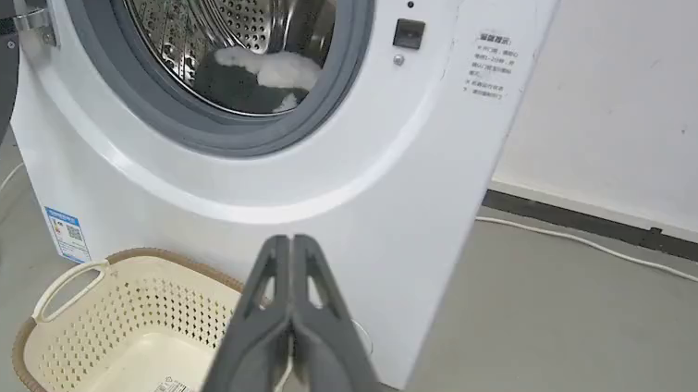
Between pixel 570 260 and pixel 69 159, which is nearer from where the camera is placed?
pixel 69 159

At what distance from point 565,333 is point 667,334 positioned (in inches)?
6.93

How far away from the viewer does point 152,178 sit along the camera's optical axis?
55.5 centimetres

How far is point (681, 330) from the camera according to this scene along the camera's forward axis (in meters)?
0.819

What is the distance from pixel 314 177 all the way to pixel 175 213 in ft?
0.671

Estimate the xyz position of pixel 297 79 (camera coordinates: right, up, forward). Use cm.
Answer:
(-7.2, 15.9, 62.1)

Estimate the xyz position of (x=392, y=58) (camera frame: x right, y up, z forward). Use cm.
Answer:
(3.5, 11.6, 40.0)

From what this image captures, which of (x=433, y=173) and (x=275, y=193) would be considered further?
(x=275, y=193)

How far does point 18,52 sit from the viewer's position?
45.5 centimetres

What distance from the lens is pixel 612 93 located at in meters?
0.861

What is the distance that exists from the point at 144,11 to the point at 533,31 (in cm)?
44.7

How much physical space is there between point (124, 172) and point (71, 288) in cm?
29.2

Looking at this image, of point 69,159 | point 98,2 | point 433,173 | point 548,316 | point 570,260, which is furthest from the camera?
point 570,260

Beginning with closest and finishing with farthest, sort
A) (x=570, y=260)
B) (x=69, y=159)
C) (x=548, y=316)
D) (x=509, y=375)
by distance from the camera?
1. (x=69, y=159)
2. (x=509, y=375)
3. (x=548, y=316)
4. (x=570, y=260)

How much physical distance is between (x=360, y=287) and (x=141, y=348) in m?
0.352

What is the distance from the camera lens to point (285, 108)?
558mm

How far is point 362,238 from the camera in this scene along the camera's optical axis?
0.488m

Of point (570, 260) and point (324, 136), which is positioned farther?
point (570, 260)

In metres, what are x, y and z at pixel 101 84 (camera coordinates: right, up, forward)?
(-0.295, 0.135, 0.508)

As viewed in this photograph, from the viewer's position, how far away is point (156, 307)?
0.628 m

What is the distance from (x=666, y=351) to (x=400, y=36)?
2.350 ft

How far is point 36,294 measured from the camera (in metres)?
0.673

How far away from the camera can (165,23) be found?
0.581m
